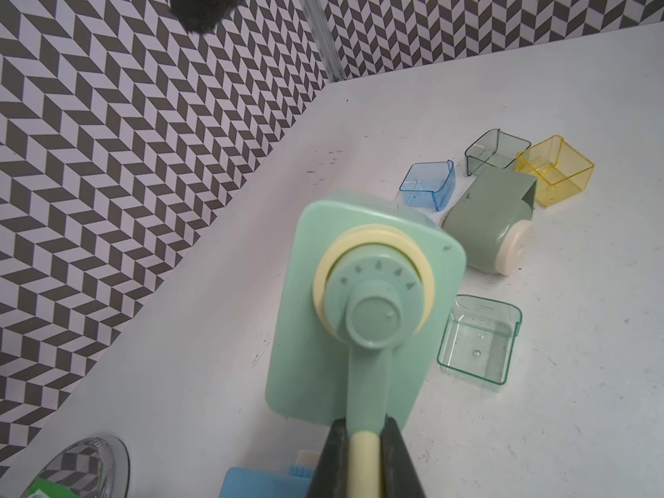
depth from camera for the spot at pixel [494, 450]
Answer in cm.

It's roughly 18.4 cm from the lens.

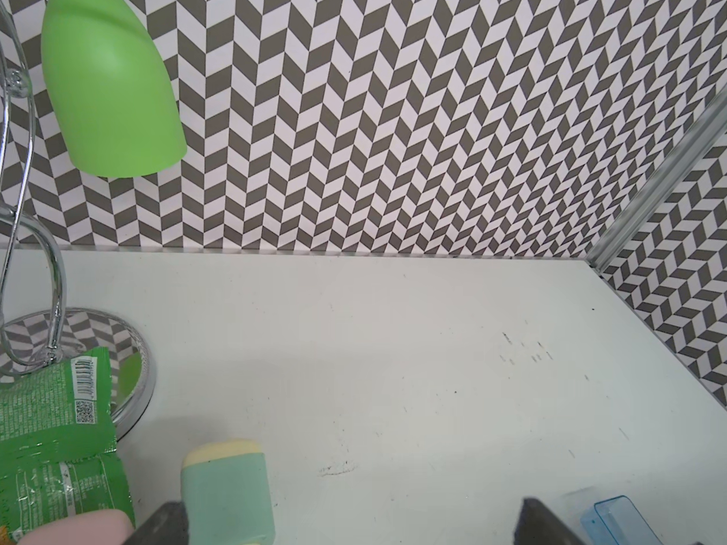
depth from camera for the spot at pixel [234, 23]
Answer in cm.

It's roughly 35.9 cm from the lens.

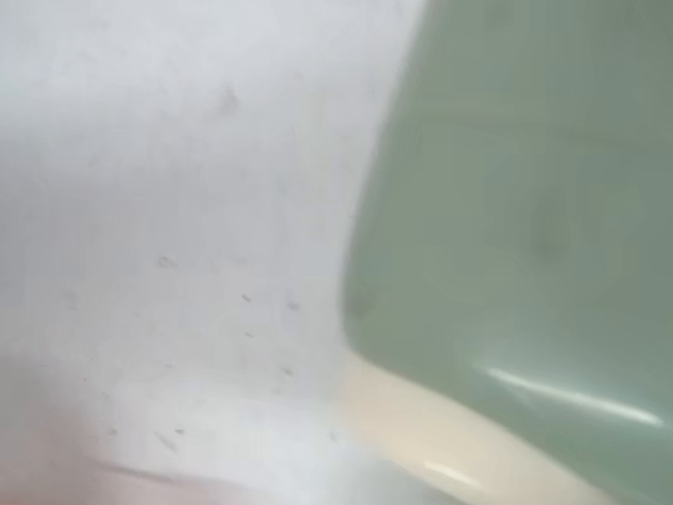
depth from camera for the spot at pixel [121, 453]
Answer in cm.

It's roughly 14.6 cm from the lens.

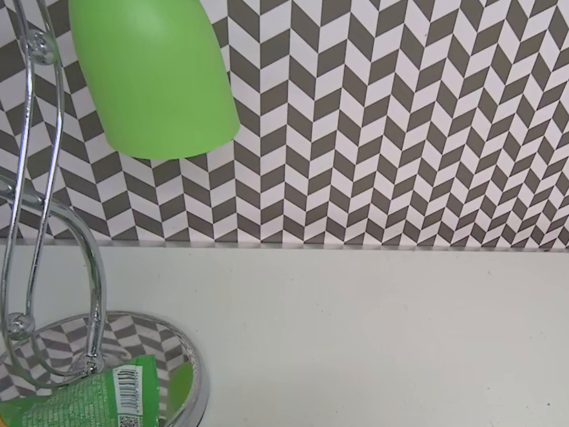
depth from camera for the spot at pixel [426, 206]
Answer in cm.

It's roughly 51.8 cm from the lens.

